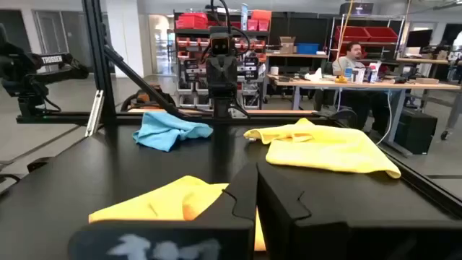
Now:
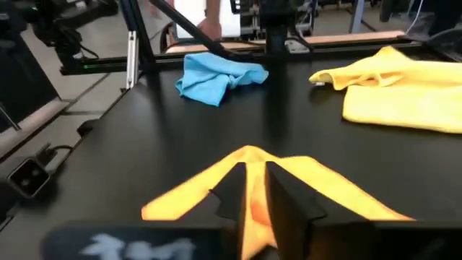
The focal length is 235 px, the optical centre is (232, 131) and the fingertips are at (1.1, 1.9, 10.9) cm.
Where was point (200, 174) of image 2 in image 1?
[146, 194]
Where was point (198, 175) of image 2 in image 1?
[143, 195]
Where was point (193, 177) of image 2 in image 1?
[138, 196]
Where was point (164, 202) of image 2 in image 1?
[109, 210]
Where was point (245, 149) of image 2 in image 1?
[186, 178]
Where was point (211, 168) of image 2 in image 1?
[157, 190]
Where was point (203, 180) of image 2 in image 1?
[148, 198]
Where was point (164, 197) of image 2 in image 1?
[109, 207]
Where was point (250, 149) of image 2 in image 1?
[190, 178]
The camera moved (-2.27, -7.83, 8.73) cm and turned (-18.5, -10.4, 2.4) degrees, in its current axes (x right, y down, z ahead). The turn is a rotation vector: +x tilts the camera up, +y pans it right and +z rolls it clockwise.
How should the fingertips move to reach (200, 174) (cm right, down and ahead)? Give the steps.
Same point in image 1: (146, 194)
Lens distortion: small
Without the rotation = (146, 194) rotated by (18.5, 10.4, -2.4) degrees = (195, 118)
Disparity in y = 118 - 174 = -56 px
Pixels from centre = 118 - 131 = -13 px
Depth = (focal length * move down - pixels from centre * move ahead) / disparity = (235 * (-7.83) - (-13) * 8.73) / (-56) = (-1840.05 - (-113.49)) / (-56) = -1726.56 / (-56) = 30.8 cm
Right of the camera = (x - centre x) * depth / focal length = (200 - 232) * 30.8 / 235 = -4.2 cm
Down from the camera = (y - centre y) * depth / focal length = (174 - 131) * 30.8 / 235 = 5.6 cm
From the fingertips = (right, down, depth) - fingertips = (-4.2, 5.6, 30.8) - (1.1, 1.9, 10.9) = (-5.3, 3.7, 19.9) cm
Between the fingers? no
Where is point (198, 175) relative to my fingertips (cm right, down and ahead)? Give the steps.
Same point in image 1: (143, 195)
Lens distortion: small
Without the rotation = (143, 195) rotated by (18.5, 10.4, -2.4) degrees = (193, 119)
Disparity in y = 119 - 175 = -56 px
Pixels from centre = 119 - 131 = -12 px
Depth = (focal length * move down - pixels from centre * move ahead) / disparity = (235 * (-7.83) - (-12) * 8.73) / (-56) = (-1840.05 - (-104.76)) / (-56) = -1735.29 / (-56) = 31.0 cm
Right of the camera = (x - centre x) * depth / focal length = (198 - 232) * 31.0 / 235 = -4.5 cm
Down from the camera = (y - centre y) * depth / focal length = (175 - 131) * 31.0 / 235 = 5.8 cm
From the fingertips = (right, down, depth) - fingertips = (-4.5, 5.8, 31.0) - (1.1, 1.9, 10.9) = (-5.6, 3.9, 20.1) cm
Between the fingers? no
